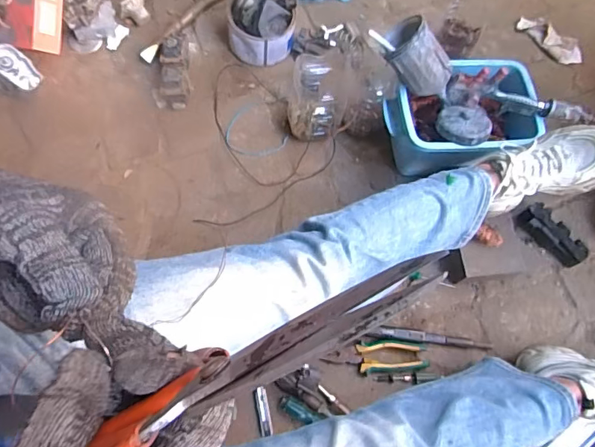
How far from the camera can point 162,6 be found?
1.138m

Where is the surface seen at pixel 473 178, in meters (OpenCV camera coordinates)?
(0.283, -0.072, 0.770)

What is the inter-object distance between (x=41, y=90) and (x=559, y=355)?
3.772 ft

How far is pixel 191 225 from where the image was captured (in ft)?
3.045

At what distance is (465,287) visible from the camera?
0.884 meters

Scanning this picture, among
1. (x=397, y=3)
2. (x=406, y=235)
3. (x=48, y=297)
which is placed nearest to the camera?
(x=48, y=297)

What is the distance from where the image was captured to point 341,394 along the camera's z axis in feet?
2.610

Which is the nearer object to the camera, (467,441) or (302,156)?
(467,441)

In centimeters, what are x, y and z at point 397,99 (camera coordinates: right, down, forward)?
(19.4, -24.0, 92.1)

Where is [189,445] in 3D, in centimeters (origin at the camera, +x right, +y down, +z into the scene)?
(-4.1, 8.5, 18.0)

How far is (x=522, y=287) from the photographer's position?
89.6cm

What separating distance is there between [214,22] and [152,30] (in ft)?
0.496

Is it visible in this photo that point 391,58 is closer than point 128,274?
No

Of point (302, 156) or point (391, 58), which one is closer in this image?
point (391, 58)

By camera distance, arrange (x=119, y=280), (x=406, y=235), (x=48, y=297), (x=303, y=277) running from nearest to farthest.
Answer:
1. (x=48, y=297)
2. (x=119, y=280)
3. (x=303, y=277)
4. (x=406, y=235)

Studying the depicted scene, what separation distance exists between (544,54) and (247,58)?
0.680m

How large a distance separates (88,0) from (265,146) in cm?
49.9

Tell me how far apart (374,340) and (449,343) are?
0.428 feet

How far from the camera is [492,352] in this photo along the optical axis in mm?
834

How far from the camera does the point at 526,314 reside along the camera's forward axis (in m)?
0.873

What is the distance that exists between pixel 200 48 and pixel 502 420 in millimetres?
948

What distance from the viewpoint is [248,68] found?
1.068m

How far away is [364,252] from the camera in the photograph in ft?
2.147
